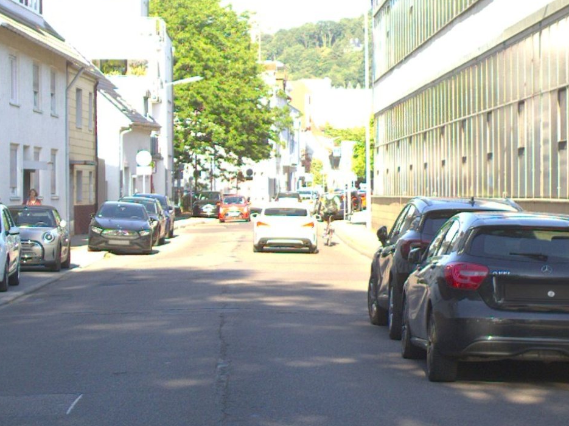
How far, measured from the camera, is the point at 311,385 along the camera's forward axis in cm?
1684

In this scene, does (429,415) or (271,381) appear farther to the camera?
(271,381)

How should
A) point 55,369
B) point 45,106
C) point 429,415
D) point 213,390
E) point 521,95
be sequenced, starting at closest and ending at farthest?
1. point 429,415
2. point 213,390
3. point 55,369
4. point 521,95
5. point 45,106

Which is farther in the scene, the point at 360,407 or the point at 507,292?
the point at 507,292

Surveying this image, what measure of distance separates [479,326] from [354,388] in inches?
44.9

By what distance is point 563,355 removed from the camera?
56.0 feet

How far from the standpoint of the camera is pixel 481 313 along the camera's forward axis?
1705 centimetres

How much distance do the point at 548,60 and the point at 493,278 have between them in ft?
73.8

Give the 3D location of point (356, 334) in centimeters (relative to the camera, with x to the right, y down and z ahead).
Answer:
(81, 136, 2353)

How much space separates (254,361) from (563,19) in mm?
19514

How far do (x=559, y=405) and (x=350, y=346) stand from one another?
580 centimetres

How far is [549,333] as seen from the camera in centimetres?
1684

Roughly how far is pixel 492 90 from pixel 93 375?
105ft

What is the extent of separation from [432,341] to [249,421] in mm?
5616

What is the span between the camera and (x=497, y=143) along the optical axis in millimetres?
47716

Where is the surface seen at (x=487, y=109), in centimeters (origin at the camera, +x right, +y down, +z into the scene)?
(477, -242, 4910)

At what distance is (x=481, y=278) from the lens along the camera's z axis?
17.1m

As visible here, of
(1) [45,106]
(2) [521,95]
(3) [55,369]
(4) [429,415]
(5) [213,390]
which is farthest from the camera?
(1) [45,106]

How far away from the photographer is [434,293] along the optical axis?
1877 cm

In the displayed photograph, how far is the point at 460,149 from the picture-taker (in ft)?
183

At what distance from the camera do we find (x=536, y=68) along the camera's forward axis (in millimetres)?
40967

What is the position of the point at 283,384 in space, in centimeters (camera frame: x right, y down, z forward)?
(0, 138, 1677)

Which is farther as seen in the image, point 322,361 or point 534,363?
point 322,361
